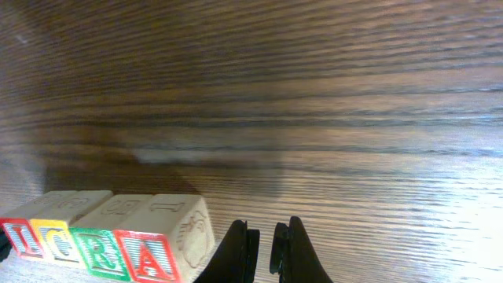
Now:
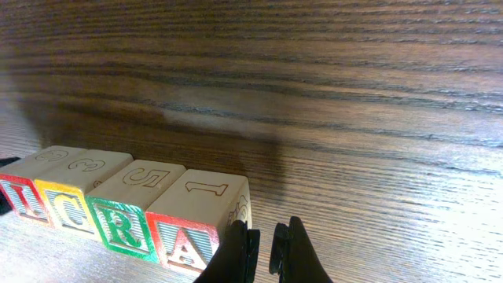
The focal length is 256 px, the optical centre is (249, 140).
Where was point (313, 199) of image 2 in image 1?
[231, 209]
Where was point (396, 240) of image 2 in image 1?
hidden
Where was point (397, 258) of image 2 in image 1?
hidden
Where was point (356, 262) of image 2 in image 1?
hidden
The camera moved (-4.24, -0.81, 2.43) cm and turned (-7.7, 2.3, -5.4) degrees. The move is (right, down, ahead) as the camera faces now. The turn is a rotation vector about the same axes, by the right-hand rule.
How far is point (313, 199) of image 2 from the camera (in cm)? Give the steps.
Same point in image 1: (231, 209)
Lens distortion: small
Without the rotation = (231, 209) rotated by (7.7, -2.3, 5.4) degrees = (217, 171)
Shift in x = 217 - 313 = -96 px
Pixels from centre = 217 - 249 = -32 px
Depth = (focal length · move right - pixels from centre · move ahead) / shift = (256 · (-4.24) - (-32) · 2.43) / (-96) = (-1085.44 - (-77.76)) / (-96) = -1007.68 / (-96) = 10.5 cm
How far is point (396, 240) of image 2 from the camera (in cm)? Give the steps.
Same point in image 1: hidden, so can't triangulate
Depth ≈ 9.8 cm
